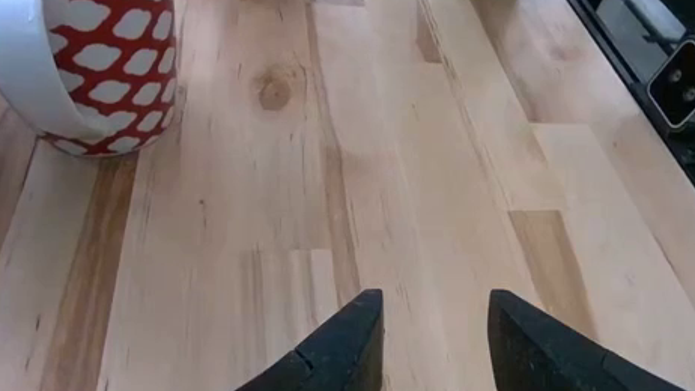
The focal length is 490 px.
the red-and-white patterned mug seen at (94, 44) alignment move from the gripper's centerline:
122 millimeters to the left / 59 millimeters up
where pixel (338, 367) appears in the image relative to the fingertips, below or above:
below
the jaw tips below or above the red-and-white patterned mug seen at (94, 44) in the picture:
below
